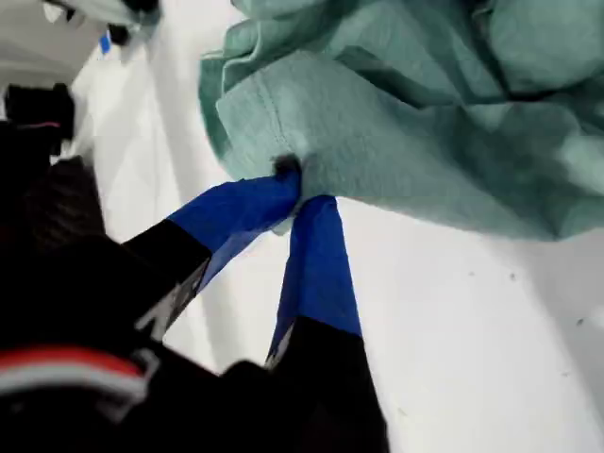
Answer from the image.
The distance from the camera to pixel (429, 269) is 30 centimeters.
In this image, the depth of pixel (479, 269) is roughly 28 centimeters.
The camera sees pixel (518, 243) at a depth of 26 centimeters.
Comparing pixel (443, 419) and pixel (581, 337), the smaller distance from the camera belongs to pixel (581, 337).
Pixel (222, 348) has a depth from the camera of 50 centimeters.
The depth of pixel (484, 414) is 29 centimeters.
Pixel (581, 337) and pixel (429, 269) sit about 9 centimeters from each other.
